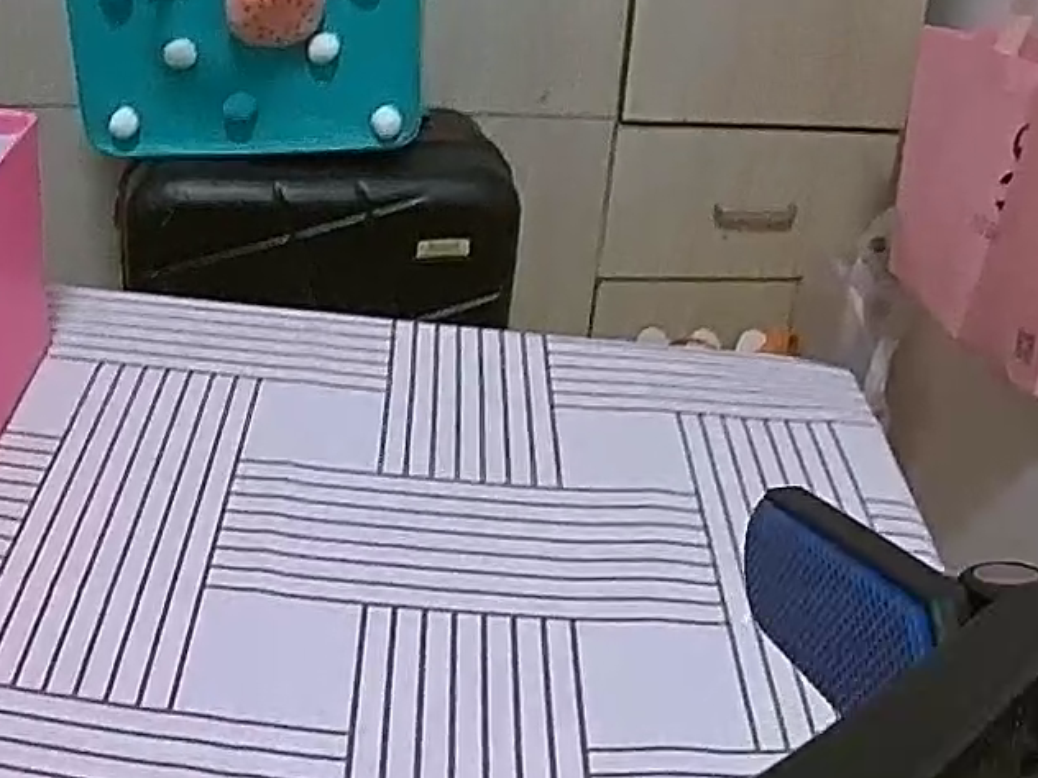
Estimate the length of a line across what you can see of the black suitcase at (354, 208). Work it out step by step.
Physical size ≈ 35.4 cm
Endpoints: (116, 188), (520, 223)
Apparent size = √((520 − 116)² + (223 − 188)²) = 406 px
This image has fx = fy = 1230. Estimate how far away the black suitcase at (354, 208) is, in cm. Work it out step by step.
Distance = focal length × physical size ÷ apparent size = 1230 × 35.4 ÷ 406 = 107.2 cm
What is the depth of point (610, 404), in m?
0.521
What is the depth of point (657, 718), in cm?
35.5
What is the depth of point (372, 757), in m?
0.337
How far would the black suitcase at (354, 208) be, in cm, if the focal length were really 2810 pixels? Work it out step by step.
Distance = focal length × physical size ÷ apparent size = 2810 × 35.4 ÷ 406 = 245.0 cm
